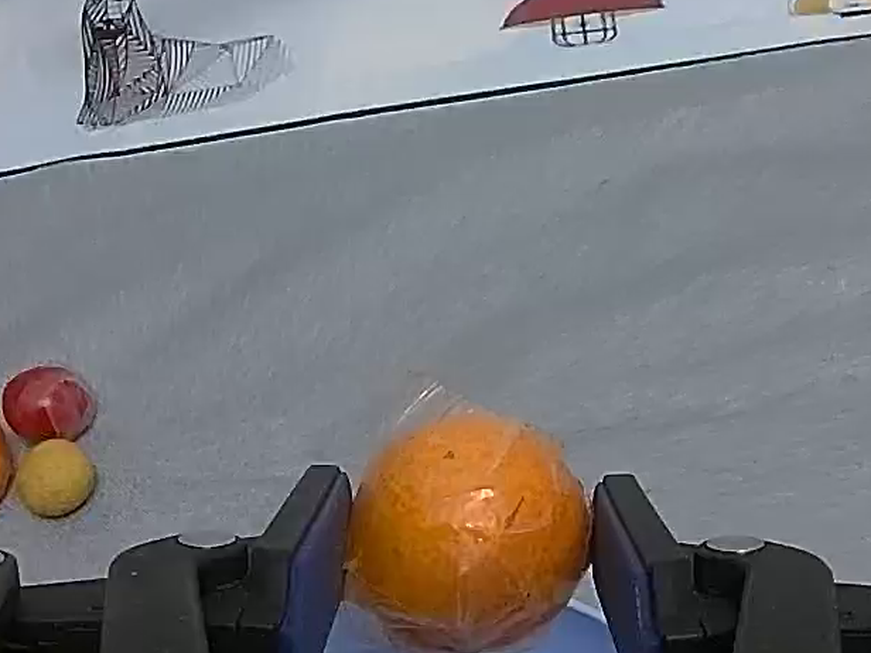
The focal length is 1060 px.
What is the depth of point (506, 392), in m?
0.35
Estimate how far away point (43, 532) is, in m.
0.34
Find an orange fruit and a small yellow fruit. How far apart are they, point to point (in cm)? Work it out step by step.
Orange fruit: pixel (470, 527), depth: about 12.8 cm
Small yellow fruit: pixel (54, 477), depth: about 33.8 cm
Difference in the image plane: about 15.1 cm
Depth difference = 33.8 - 12.8 = 21.0 cm
Straight-line distance = sqrt(difference in the image plane^2 + depth difference^2) = sqrt(15.1^2 + 21.0^2) = 25.9 cm
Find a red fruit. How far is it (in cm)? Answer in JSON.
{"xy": [45, 400], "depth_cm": 36.1}
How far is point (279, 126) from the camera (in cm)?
50.7
